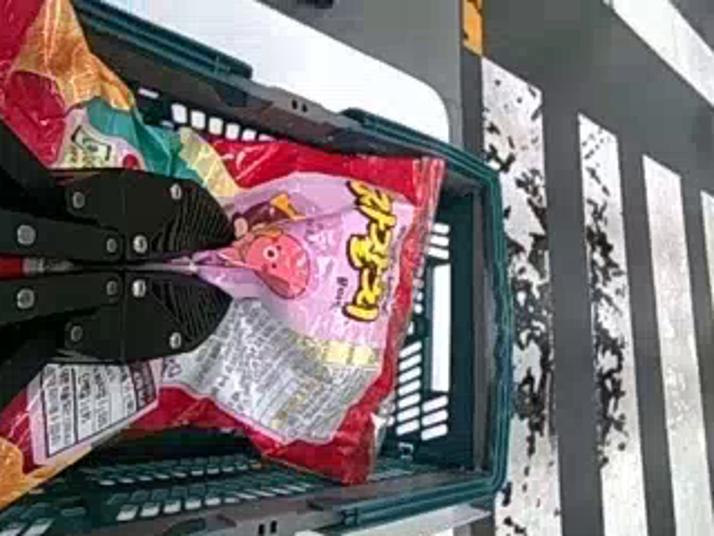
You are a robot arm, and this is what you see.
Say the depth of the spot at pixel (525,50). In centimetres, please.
roughly 208.9cm
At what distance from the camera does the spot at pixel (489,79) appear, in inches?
roughly 74.8in
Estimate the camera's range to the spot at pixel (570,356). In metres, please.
roughly 1.993m
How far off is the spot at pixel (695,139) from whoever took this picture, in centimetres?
roughly 334.8cm
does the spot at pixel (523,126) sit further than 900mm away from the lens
yes
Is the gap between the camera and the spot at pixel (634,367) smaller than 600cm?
yes
